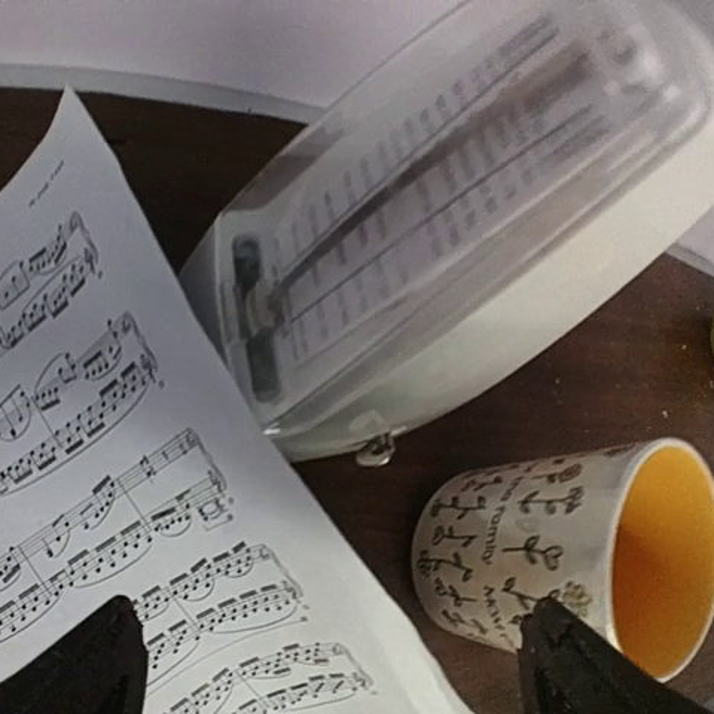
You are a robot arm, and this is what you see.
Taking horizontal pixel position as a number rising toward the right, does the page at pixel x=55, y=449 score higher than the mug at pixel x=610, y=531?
No
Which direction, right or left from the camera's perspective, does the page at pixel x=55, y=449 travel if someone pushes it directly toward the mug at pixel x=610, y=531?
Right
